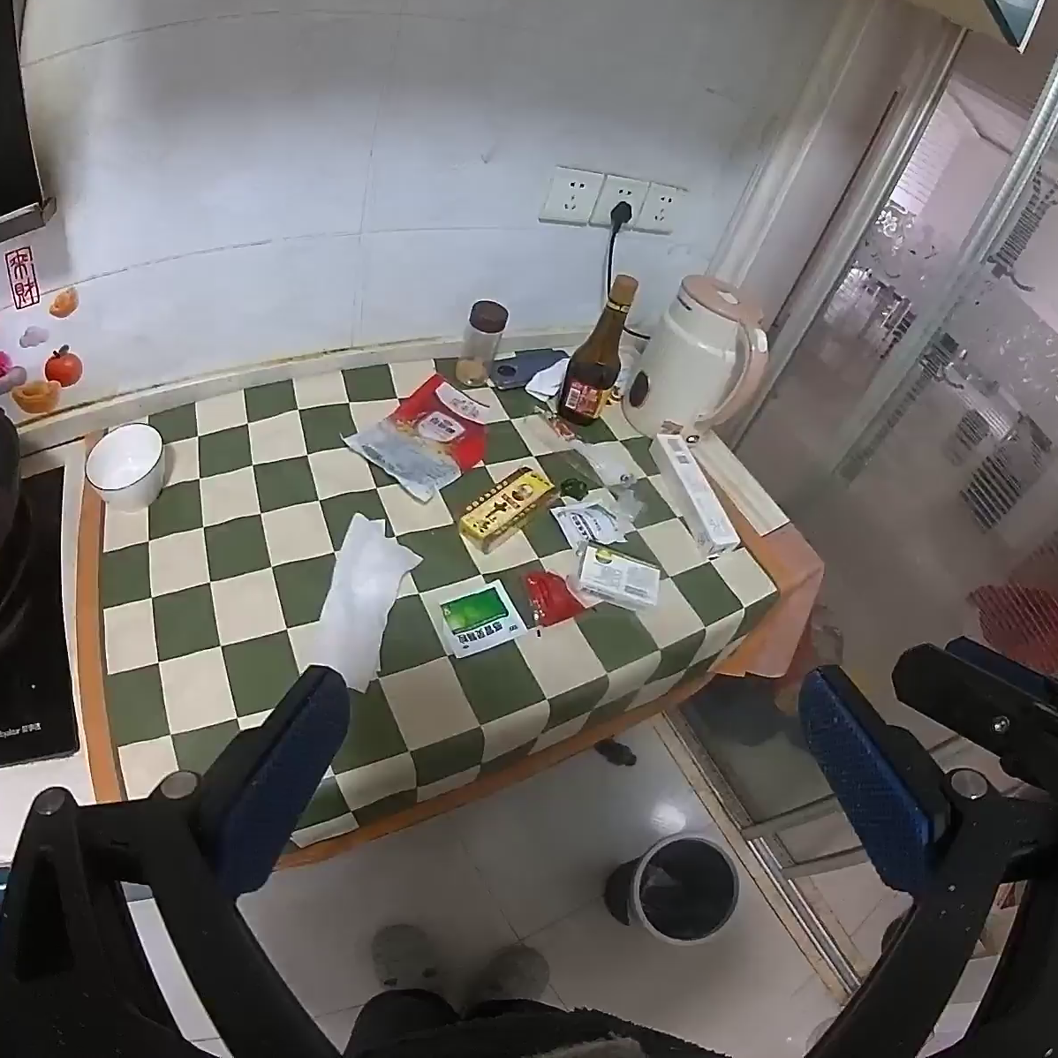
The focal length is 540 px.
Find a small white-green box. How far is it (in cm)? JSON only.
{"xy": [618, 578], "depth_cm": 63.9}
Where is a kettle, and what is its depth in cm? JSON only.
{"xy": [698, 370], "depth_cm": 75.6}
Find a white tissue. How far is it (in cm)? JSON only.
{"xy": [366, 591], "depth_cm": 54.9}
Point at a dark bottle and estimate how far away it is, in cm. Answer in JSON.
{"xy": [593, 370], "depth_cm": 77.8}
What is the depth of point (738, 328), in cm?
70.4
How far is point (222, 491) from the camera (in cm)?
57.4
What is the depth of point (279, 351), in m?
0.684
